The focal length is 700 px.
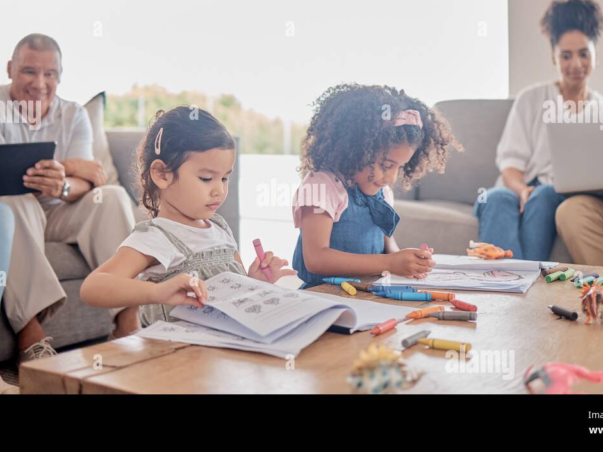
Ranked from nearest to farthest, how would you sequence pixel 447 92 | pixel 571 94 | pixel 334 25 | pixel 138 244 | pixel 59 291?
pixel 138 244
pixel 59 291
pixel 571 94
pixel 447 92
pixel 334 25

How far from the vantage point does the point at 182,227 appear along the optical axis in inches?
48.2

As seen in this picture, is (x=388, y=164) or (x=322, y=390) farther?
(x=388, y=164)

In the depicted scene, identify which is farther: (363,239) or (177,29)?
(177,29)

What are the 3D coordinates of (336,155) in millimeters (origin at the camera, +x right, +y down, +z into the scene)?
(78, -160, 1589)

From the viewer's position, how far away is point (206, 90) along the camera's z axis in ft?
23.0

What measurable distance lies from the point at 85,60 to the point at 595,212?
462cm

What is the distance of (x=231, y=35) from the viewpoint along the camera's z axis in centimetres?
677

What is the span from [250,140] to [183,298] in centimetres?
701

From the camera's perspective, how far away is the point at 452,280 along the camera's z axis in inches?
53.1

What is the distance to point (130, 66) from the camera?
6.61 meters

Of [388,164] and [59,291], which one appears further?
[59,291]

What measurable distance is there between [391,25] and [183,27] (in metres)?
2.33

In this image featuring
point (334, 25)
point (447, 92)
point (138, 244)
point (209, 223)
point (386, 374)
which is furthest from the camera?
point (334, 25)

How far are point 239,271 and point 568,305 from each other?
0.58 meters

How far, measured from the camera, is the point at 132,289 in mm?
957

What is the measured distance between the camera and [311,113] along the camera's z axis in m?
1.70

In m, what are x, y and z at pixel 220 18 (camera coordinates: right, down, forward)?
(-0.78, -1.99, 6.70)

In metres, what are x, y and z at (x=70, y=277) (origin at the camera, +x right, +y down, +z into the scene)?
(-0.72, 0.16, 2.17)

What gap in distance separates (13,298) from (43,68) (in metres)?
0.77

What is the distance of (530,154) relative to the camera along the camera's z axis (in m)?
2.76

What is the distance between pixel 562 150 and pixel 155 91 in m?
5.43

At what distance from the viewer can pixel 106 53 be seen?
20.3 ft
